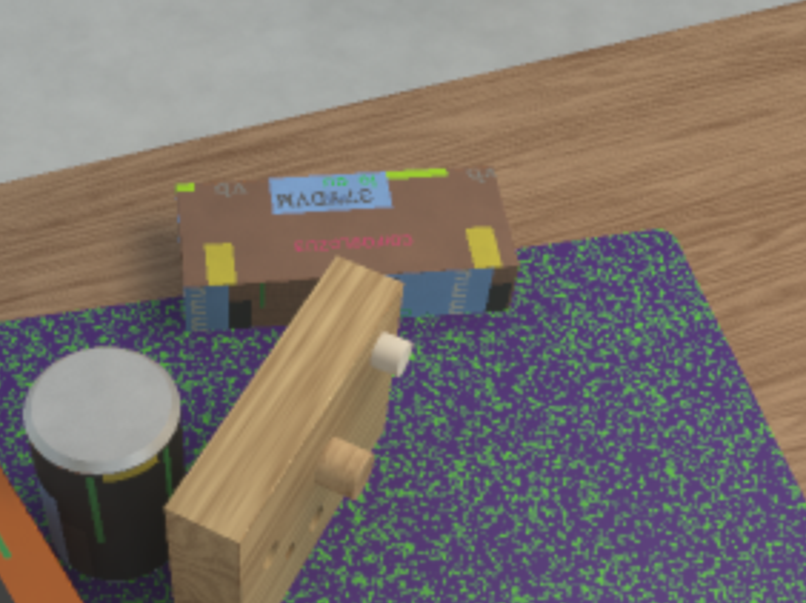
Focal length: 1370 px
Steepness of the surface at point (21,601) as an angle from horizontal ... 0 deg
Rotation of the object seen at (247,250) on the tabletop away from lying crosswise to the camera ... 9 deg
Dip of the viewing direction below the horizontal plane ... 49 deg
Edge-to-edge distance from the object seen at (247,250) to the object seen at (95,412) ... 99 millimetres
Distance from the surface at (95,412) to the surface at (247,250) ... 192 millimetres
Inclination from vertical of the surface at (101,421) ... 90 deg
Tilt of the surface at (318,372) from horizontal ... 0 deg
